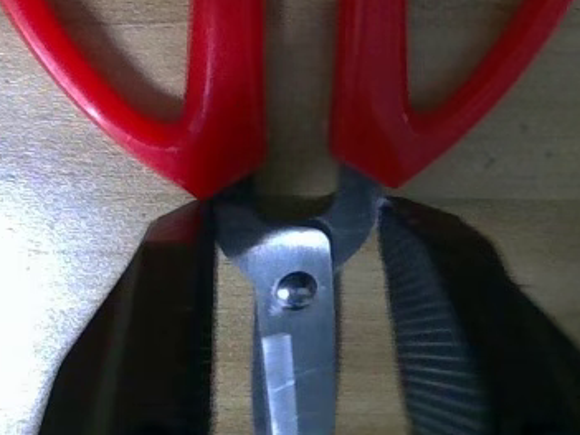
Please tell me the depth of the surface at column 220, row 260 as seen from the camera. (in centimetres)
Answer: 10.7 centimetres
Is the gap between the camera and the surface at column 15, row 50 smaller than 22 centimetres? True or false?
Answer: true
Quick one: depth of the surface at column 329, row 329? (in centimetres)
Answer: 11.3 centimetres
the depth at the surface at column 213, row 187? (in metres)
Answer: 0.100 metres
